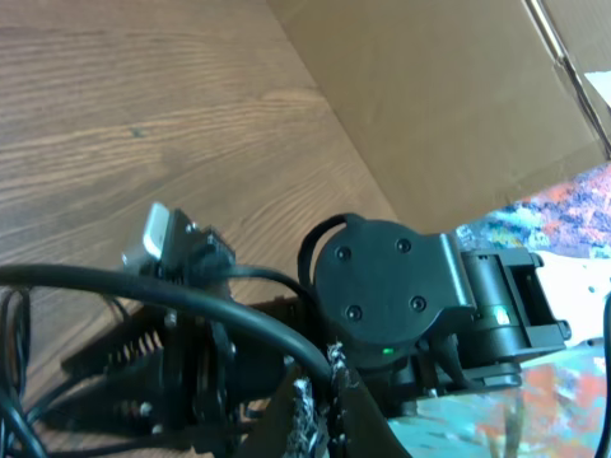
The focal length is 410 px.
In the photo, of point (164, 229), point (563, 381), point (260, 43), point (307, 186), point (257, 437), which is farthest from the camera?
point (563, 381)

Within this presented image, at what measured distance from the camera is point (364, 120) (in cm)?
92.1

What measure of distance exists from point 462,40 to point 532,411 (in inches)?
36.31

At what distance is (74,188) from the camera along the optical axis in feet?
1.312

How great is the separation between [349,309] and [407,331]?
25 millimetres

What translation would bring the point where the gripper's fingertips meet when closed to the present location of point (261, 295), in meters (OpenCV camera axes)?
(-0.059, 0.050, 0.431)

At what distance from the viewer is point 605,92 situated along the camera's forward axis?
0.717 meters

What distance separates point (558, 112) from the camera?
0.760m

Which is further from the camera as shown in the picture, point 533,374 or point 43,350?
point 533,374

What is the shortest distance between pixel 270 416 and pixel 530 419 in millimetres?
1238

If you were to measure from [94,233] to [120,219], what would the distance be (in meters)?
0.032

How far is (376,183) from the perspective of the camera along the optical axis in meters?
0.962

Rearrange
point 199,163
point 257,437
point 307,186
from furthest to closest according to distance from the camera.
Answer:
point 307,186 → point 199,163 → point 257,437

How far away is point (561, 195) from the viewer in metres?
0.820

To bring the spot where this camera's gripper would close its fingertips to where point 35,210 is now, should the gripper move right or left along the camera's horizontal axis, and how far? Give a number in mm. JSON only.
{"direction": "left", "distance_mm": 236}

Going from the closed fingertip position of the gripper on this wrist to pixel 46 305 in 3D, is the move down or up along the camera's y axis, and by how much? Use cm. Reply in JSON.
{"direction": "down", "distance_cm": 2.8}

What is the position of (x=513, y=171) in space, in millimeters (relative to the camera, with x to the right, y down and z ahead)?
(432, -120, 833)

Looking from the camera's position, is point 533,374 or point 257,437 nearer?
point 257,437

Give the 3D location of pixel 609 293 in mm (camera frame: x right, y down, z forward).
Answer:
(195, 41, 253)

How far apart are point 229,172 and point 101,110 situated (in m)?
0.176

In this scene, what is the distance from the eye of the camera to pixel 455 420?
1.141 meters

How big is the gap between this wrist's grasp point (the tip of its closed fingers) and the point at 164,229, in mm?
128

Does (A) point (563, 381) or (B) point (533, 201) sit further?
(A) point (563, 381)

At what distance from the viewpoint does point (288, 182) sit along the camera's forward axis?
68.2 cm

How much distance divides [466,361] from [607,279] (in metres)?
0.121

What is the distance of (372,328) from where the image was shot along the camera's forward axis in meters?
0.163

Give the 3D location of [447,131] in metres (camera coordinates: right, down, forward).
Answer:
(0.300, -0.206, 0.857)
